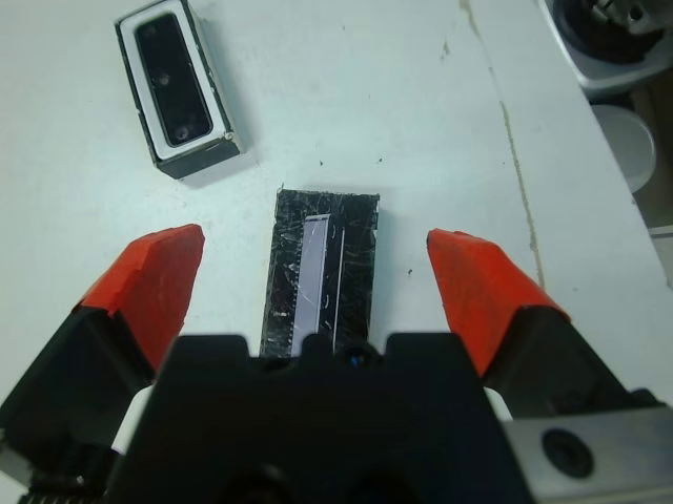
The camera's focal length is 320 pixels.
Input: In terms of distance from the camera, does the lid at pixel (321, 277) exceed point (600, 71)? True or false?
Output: false
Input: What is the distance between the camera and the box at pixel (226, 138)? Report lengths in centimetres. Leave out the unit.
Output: 18.3
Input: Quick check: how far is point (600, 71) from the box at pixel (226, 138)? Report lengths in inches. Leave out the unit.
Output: 12.1
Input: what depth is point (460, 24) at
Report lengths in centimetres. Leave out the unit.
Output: 18.7
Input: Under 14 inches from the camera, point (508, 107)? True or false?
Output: true
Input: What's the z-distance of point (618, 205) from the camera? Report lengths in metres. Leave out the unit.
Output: 0.167
